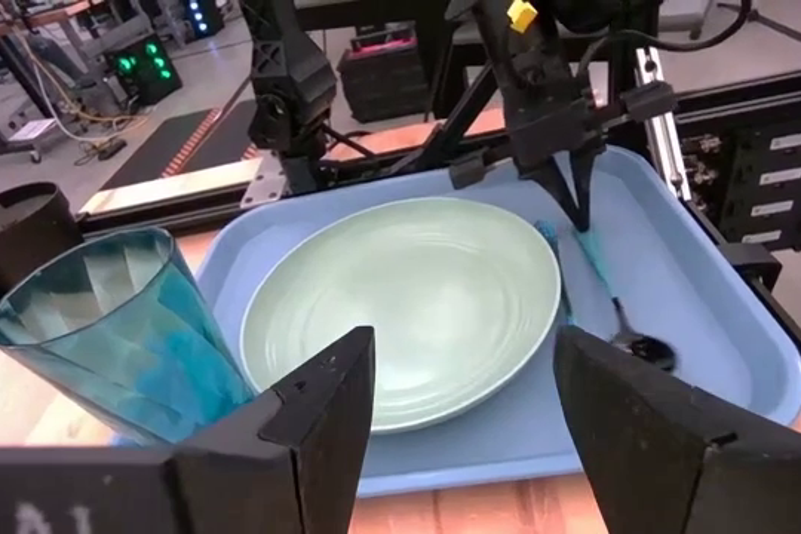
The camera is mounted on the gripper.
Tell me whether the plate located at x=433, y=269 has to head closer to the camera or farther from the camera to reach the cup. closer
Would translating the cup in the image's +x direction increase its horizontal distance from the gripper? nope
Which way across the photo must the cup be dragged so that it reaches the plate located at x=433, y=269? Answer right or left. right
